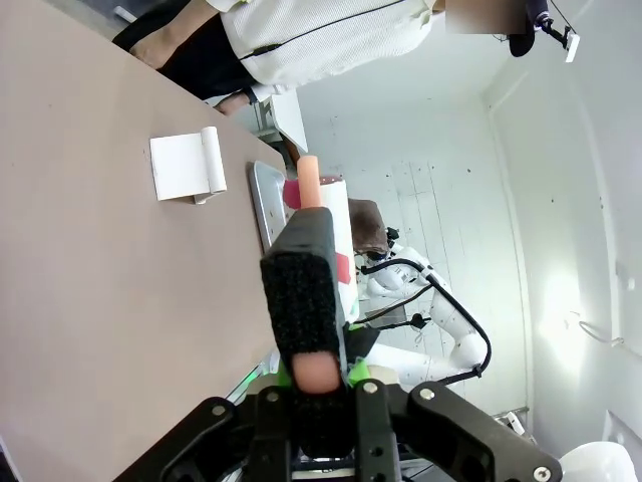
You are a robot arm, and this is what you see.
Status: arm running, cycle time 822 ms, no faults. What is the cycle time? The cycle time is 822 ms.
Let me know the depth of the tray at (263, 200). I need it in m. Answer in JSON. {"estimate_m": 1.017}
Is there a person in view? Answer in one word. Yes
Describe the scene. The view is turned sideways, with a dark gripper in front of a plain tan tabletop holding a partly rolled white sheet and a metal tray. A person in a white top and dark bottoms is by the table. A white robot arm with black cables stands in a white-walled room.
